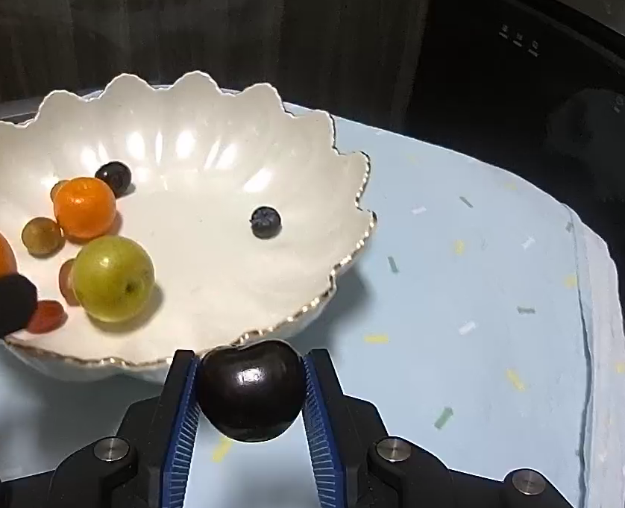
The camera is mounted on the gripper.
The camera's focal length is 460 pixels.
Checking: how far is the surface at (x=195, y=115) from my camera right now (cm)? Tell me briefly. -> The surface at (x=195, y=115) has a depth from the camera of 36.0cm.
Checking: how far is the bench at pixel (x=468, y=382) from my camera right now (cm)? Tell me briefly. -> The bench at pixel (x=468, y=382) has a depth from the camera of 25.2cm.
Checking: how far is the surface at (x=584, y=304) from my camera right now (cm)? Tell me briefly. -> The surface at (x=584, y=304) has a depth from the camera of 29.7cm.
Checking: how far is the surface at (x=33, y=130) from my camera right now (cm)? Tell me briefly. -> The surface at (x=33, y=130) has a depth from the camera of 30.4cm.
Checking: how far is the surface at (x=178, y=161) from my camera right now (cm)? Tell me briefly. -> The surface at (x=178, y=161) has a depth from the camera of 35.7cm.
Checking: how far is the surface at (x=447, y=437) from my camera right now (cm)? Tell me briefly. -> The surface at (x=447, y=437) has a depth from the camera of 22.5cm.
